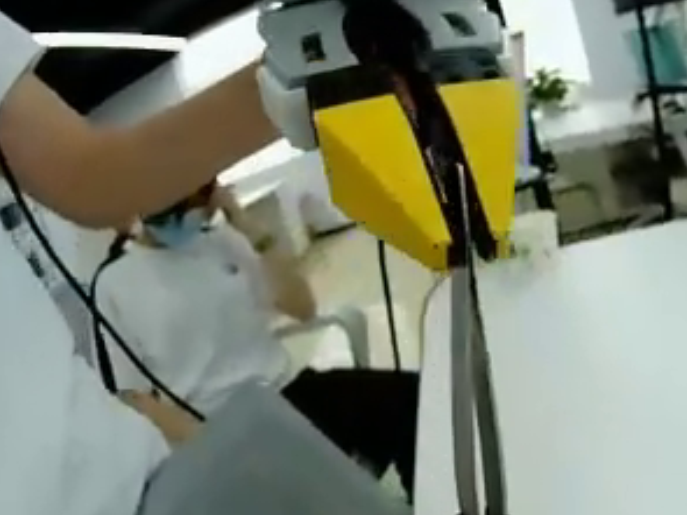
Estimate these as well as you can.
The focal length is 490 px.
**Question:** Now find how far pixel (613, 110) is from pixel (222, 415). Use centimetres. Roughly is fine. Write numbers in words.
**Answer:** two hundred seventy-two centimetres

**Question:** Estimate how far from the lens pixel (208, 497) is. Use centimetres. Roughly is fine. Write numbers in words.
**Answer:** twenty-seven centimetres

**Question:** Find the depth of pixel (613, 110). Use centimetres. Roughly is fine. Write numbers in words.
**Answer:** two hundred thirty-six centimetres

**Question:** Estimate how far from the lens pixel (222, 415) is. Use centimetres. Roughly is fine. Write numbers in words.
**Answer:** thirty-one centimetres

